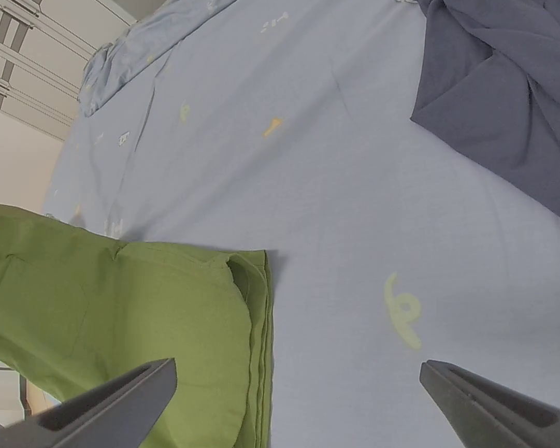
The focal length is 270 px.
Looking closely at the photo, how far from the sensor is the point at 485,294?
14.0cm

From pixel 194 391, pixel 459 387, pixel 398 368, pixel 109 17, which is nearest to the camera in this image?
pixel 459 387

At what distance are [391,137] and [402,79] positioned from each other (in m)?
0.07

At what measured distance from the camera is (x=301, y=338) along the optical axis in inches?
7.82

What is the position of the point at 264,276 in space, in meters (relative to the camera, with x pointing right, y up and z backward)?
(-0.013, -0.045, -0.227)

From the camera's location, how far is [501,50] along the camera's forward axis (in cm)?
15.8

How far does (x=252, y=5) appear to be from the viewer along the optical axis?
0.44m

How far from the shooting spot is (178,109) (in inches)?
17.14

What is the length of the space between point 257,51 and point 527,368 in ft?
1.53

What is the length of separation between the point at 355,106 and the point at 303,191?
0.320 feet

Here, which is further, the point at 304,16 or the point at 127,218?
the point at 127,218

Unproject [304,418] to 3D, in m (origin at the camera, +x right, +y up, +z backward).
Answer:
(0.017, -0.149, -0.175)

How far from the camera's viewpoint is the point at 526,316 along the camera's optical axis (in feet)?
0.40

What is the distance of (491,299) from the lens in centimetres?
13.7

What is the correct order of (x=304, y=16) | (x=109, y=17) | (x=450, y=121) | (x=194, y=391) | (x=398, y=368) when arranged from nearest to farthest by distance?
(x=398, y=368), (x=450, y=121), (x=194, y=391), (x=304, y=16), (x=109, y=17)

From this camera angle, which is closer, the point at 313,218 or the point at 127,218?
the point at 313,218

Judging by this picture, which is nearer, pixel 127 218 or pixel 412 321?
pixel 412 321

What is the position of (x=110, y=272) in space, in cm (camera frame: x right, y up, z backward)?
(-23.6, -6.5, -33.5)

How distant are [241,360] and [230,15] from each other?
617 millimetres

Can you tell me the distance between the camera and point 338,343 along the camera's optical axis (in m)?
0.18

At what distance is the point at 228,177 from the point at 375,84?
0.18 m

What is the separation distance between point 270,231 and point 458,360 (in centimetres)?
18.2

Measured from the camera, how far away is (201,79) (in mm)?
429
